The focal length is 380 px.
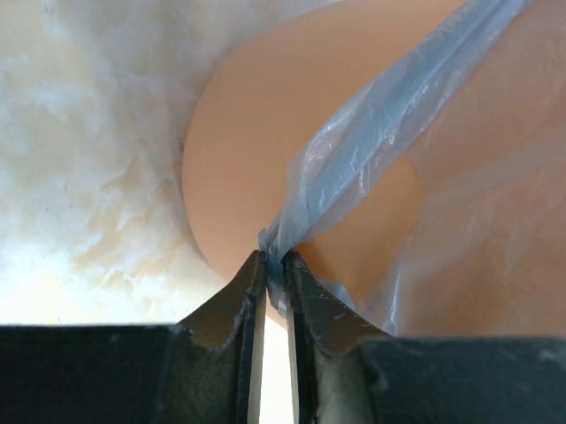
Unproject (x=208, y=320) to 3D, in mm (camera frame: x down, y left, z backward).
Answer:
(24, 16, -83)

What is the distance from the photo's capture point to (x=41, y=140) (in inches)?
7.65

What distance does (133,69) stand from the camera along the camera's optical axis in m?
0.221

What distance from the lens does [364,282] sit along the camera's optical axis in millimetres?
145

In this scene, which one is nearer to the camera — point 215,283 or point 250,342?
point 250,342

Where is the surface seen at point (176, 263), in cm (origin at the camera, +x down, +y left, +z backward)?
(3.6, 7.3, -26.1)

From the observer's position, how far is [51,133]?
197 mm

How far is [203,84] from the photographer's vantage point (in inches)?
10.00

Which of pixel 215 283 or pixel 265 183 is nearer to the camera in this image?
pixel 265 183

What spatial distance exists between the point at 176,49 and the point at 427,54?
16.2 centimetres

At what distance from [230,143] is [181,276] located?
11.2 centimetres

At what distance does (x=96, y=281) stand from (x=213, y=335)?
182mm

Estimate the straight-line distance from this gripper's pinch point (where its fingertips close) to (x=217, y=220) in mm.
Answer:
69

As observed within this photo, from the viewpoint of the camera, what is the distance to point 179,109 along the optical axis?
24.5 cm

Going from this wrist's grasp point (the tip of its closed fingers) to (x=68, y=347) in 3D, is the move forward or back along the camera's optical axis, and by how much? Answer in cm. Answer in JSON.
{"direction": "back", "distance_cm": 11.7}

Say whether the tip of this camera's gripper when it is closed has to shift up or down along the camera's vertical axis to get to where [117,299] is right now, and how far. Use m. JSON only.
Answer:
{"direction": "down", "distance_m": 0.035}

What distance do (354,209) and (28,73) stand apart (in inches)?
6.81

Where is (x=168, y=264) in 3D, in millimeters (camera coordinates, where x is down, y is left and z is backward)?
(36, 78, -257)

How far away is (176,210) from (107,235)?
0.154 ft

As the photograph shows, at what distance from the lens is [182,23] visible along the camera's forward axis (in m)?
0.237

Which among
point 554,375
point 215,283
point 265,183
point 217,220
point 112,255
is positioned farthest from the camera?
point 215,283

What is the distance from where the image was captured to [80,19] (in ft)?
0.650

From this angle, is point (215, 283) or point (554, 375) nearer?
point (554, 375)

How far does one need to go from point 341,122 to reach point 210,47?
0.494 feet

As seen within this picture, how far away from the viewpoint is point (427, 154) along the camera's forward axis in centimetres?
14.3

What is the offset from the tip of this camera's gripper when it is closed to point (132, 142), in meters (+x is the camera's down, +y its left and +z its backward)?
(-0.061, 0.088, -0.078)

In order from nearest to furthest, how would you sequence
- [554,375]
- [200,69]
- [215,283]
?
1. [554,375]
2. [200,69]
3. [215,283]
